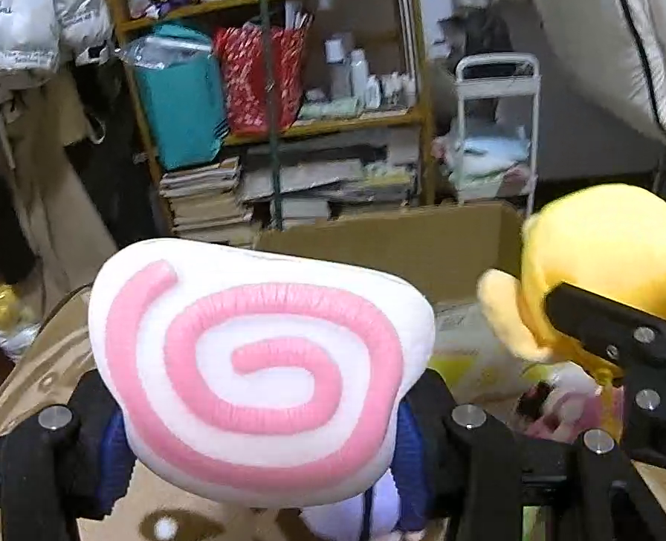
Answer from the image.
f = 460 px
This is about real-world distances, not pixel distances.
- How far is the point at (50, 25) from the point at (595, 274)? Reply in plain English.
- 0.866 m or so.
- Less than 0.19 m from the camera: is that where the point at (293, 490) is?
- yes
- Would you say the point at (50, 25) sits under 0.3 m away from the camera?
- no
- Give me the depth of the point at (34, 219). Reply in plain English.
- Looks like 0.922 m.
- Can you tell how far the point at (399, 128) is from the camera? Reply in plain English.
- Looks like 1.097 m.
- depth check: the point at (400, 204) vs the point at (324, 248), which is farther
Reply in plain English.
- The point at (400, 204), by depth.
